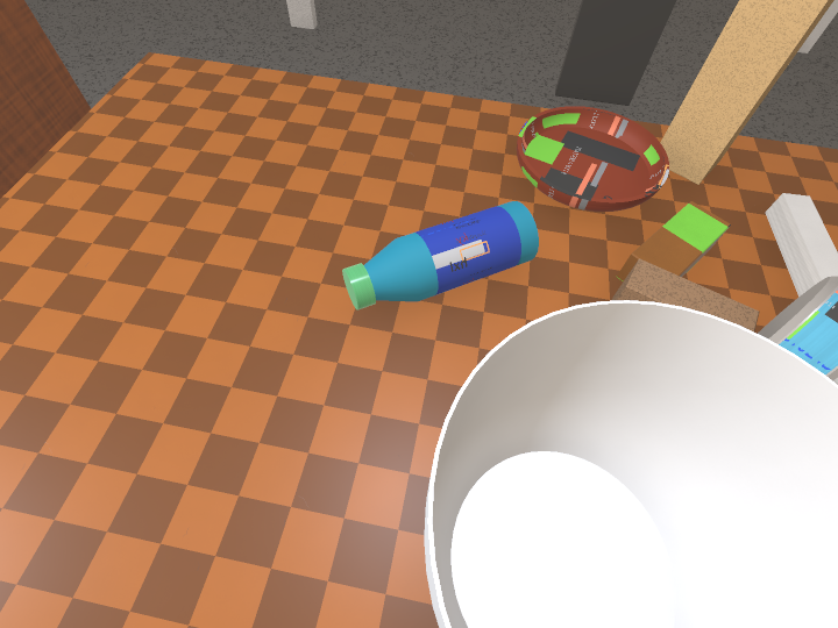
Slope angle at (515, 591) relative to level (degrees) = 0
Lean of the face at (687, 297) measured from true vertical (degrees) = 90
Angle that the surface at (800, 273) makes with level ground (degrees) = 90
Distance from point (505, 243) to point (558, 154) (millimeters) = 167
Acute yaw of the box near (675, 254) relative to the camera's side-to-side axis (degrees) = 42
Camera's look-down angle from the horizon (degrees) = 57
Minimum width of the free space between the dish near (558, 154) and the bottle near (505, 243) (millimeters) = 54
